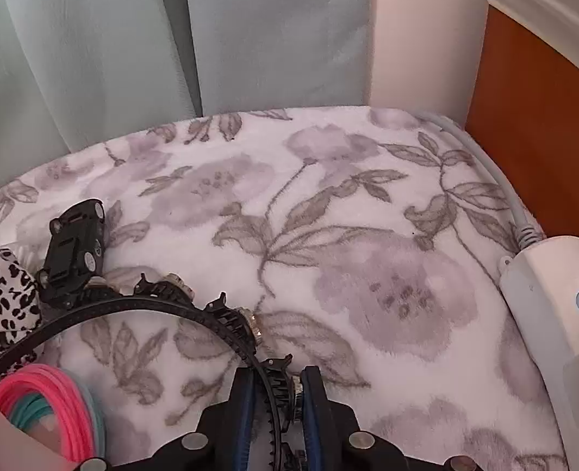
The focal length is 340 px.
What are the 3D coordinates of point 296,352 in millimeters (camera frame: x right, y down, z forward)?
(3, 45, 123)

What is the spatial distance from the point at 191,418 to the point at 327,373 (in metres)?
0.055

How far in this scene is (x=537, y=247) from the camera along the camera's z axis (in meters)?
0.116

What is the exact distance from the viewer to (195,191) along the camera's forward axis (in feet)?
0.638

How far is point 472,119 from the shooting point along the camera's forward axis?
224 mm

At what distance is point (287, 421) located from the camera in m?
0.103

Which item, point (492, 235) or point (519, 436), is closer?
point (519, 436)

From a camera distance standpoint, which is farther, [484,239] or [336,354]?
[484,239]

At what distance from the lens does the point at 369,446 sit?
6.9 centimetres

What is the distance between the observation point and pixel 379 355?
12.0 centimetres

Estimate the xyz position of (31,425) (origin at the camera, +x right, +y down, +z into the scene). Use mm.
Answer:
(-121, 83, 102)

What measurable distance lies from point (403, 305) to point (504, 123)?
0.154 metres

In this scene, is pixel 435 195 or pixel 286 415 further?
pixel 435 195

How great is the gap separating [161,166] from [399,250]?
165 millimetres

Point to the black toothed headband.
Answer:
(138,303)

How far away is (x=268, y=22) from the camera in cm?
18.8

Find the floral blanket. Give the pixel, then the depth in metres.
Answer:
(377, 243), 0.157 metres

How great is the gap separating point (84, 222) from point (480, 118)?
0.900ft

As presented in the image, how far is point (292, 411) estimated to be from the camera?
104mm
